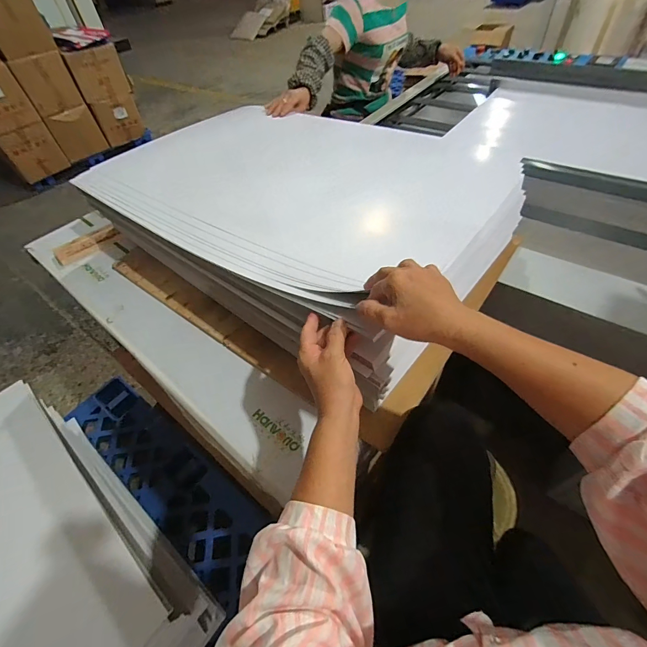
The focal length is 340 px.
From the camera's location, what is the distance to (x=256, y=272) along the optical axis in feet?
1.771

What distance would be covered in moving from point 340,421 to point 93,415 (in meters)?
1.406

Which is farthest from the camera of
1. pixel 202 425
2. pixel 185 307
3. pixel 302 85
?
pixel 302 85

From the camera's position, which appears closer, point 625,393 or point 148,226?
point 625,393

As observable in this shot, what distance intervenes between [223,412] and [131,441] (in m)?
0.962

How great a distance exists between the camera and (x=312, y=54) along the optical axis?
41.75 inches

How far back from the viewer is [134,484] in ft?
4.027

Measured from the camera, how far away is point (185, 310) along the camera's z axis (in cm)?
72.2

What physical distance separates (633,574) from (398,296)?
0.974ft

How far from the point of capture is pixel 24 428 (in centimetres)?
93.0

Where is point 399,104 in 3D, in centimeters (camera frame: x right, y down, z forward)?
(31.3, -90.5, 140.3)

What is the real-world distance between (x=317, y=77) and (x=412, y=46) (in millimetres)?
625

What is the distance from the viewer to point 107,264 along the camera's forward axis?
84.6cm

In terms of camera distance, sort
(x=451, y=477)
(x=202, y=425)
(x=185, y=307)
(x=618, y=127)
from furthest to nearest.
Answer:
(x=618, y=127), (x=185, y=307), (x=202, y=425), (x=451, y=477)

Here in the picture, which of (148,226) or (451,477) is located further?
(148,226)

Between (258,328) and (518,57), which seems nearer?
(258,328)

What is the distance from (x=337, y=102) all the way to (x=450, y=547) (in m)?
1.578

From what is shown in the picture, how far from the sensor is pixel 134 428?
1.319 metres

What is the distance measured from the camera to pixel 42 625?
68.8 cm

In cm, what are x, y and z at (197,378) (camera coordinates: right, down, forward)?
(-23.5, 10.3, 63.7)

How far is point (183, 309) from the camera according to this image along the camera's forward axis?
2.373ft

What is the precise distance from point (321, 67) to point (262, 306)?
0.941 metres

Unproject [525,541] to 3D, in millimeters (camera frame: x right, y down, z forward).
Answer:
(393, 425, 663)
